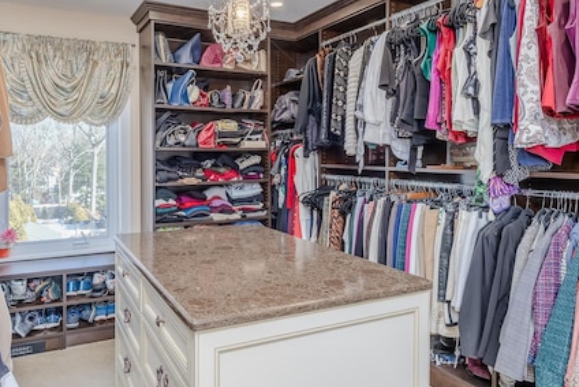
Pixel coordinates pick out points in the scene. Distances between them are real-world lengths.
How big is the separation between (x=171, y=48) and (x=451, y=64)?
2364 millimetres

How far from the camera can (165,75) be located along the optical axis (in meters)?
3.50

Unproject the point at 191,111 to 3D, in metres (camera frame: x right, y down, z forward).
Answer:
(-0.82, -0.68, 3.71)

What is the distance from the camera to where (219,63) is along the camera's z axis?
3.67m

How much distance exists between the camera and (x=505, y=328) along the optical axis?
7.08 ft

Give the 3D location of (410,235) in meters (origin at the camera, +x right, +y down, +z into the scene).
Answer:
(0.67, 0.23, 2.69)

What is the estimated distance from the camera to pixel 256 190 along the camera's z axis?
3.94 metres

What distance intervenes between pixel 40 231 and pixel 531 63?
3.47 meters

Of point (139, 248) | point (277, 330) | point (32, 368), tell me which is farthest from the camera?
point (32, 368)

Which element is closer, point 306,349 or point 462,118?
point 306,349

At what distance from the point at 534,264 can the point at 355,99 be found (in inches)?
59.7

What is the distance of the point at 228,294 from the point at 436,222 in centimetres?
160

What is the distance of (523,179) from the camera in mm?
2392

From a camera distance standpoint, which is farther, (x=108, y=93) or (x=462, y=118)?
(x=108, y=93)

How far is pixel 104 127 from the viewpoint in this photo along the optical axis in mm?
3688

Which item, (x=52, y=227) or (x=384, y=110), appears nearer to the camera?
(x=384, y=110)

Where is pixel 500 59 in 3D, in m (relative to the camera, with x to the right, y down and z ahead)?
(0.95, -0.61, 2.16)

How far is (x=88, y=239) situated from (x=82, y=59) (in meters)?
1.47

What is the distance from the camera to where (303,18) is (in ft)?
12.6

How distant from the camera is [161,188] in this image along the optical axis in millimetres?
3566

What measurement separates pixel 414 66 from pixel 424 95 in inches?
7.3

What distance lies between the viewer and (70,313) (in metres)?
3.18

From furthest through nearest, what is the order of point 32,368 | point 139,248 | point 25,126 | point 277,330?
point 25,126
point 32,368
point 139,248
point 277,330
